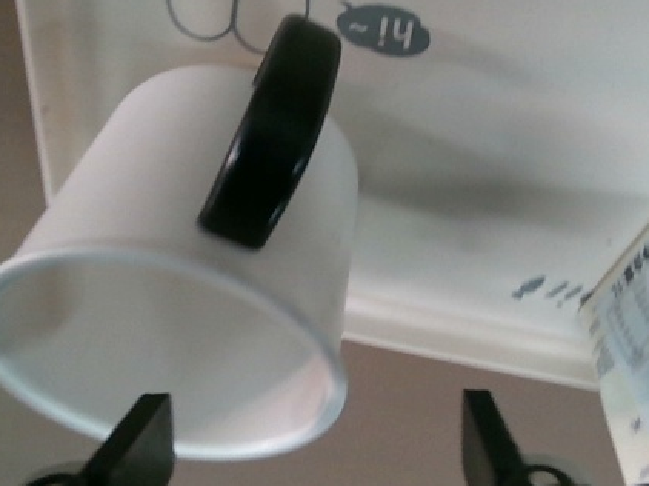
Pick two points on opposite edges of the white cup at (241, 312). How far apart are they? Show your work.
Physical span ≈ 8.9 cm
Edge pixels: (70, 177), (345, 394)
Span in the image = √((345 − 70)² + (394 − 177)²) = 350 px
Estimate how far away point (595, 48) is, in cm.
17.3
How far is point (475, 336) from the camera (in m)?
0.270
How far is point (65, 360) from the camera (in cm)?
17.6
